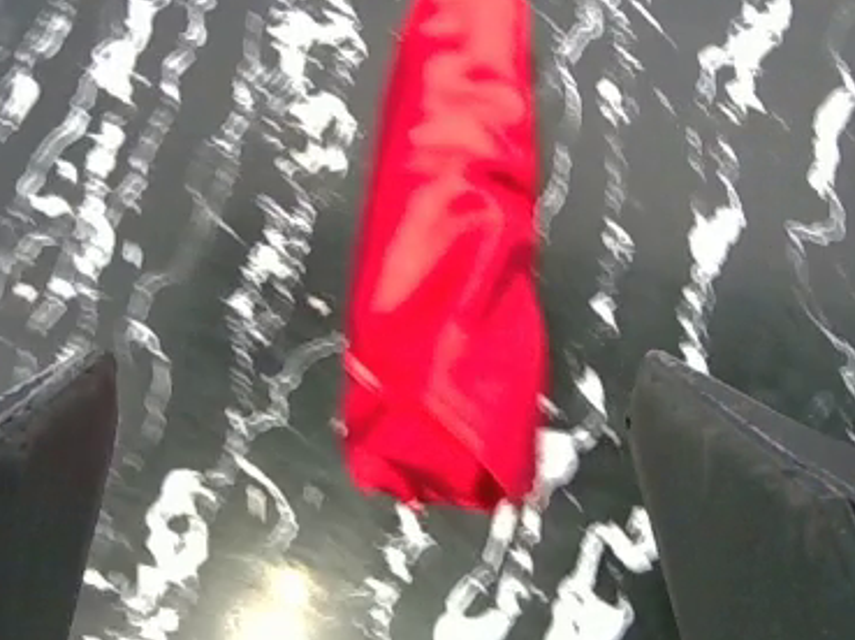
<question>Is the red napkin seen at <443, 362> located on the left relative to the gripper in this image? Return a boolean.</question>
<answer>False</answer>
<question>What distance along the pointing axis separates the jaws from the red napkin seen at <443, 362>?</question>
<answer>Moving straight along its axis, the tool tip reaches the level of the red napkin seen at <443, 362> after 9.6 centimeters.</answer>
